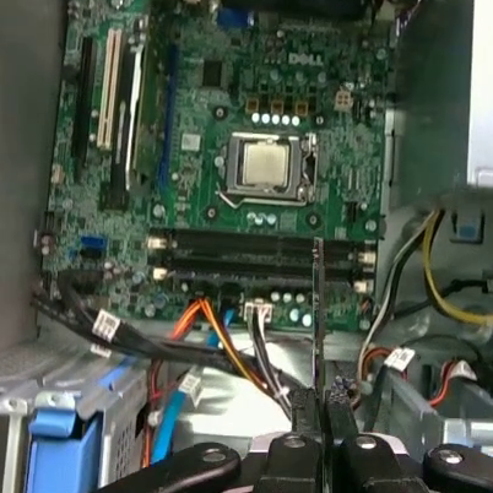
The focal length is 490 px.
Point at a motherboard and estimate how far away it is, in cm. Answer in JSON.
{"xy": [222, 139], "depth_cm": 36.2}
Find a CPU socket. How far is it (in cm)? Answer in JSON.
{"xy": [271, 168], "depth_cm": 35.7}
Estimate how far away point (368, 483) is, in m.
0.092
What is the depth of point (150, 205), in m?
0.356
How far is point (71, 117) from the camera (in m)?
0.358
